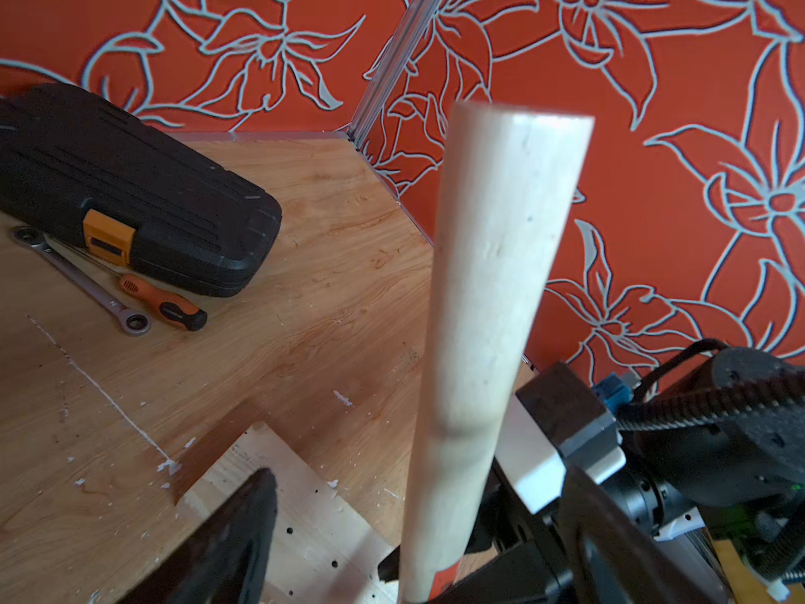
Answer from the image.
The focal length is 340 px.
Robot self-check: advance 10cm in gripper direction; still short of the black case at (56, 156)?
Yes.
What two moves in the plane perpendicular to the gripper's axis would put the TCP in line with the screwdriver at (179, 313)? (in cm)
Left by 24.1cm / down by 8.4cm.
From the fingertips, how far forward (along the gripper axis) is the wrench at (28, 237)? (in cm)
24.5cm.
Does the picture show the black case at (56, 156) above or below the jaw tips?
Above.
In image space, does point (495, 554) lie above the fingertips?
No.
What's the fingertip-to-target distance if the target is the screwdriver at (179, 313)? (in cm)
34.6cm.
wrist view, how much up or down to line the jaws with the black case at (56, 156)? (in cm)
Up by 5.3cm.
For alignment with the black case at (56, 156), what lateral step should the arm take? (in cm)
Left by 32.8cm.
